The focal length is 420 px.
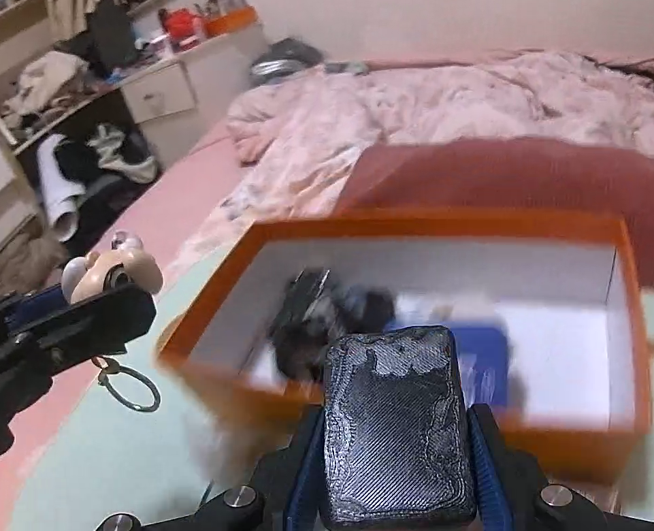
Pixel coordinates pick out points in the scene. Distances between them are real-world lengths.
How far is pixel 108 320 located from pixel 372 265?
0.642ft

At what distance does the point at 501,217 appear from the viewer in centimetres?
23.2

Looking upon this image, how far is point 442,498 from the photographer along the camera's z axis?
3.18 inches

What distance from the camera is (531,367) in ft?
0.727

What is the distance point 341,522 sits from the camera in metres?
0.082

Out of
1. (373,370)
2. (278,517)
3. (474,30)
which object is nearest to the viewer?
(278,517)

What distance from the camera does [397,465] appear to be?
0.089 meters

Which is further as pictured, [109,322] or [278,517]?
[109,322]

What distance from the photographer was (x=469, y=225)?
246 millimetres

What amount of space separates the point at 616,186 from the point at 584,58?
0.953 metres

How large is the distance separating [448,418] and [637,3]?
130.4 centimetres

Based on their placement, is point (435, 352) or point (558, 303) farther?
point (558, 303)

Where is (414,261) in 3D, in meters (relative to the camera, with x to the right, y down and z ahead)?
(0.059, -0.003, 0.282)

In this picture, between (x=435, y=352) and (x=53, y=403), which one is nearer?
(x=435, y=352)

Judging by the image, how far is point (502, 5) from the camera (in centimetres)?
100.8

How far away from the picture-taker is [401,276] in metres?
0.294

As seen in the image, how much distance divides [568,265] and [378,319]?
0.398ft

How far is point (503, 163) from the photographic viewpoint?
329 millimetres

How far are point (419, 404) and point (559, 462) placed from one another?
93 millimetres

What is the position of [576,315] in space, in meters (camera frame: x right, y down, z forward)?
(0.162, 0.030, 0.238)

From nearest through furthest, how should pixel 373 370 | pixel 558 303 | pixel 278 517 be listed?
pixel 278 517
pixel 373 370
pixel 558 303

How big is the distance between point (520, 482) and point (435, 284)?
0.221m

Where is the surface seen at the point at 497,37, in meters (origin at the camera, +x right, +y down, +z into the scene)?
(0.494, -0.723, 1.088)
